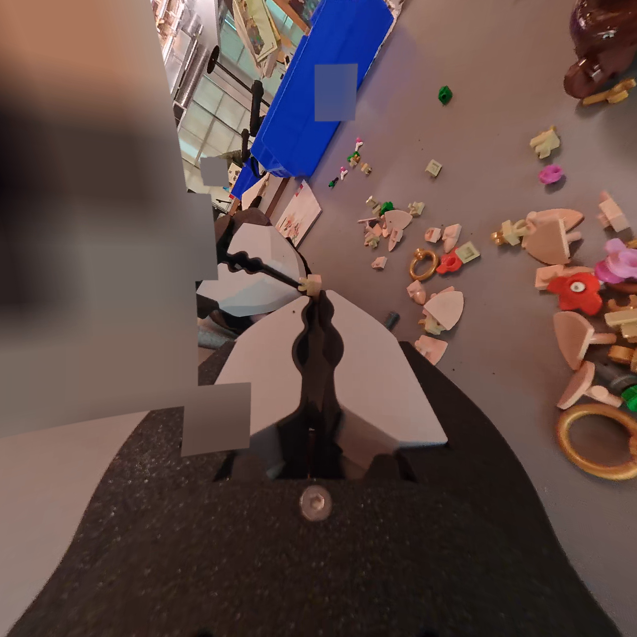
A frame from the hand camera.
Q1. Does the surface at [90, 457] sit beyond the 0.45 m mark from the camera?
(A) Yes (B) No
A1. (B)

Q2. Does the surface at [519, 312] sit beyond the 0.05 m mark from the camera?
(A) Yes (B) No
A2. (A)

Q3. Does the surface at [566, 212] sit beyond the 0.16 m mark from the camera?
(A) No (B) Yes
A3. (A)

